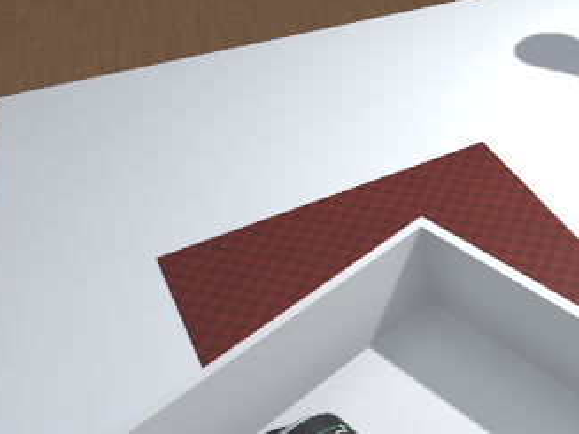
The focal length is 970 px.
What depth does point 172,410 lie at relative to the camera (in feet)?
1.94

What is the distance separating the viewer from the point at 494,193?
80.4 cm

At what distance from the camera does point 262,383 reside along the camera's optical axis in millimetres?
634

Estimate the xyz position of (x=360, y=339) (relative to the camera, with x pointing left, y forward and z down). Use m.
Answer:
(-0.049, 0.681, 0.085)

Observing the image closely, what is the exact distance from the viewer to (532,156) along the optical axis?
83.6cm

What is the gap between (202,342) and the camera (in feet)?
2.40

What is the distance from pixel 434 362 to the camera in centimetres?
66.8

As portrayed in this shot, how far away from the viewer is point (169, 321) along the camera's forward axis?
2.478ft

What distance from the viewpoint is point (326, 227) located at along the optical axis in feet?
2.65

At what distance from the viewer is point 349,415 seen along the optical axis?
0.65 m
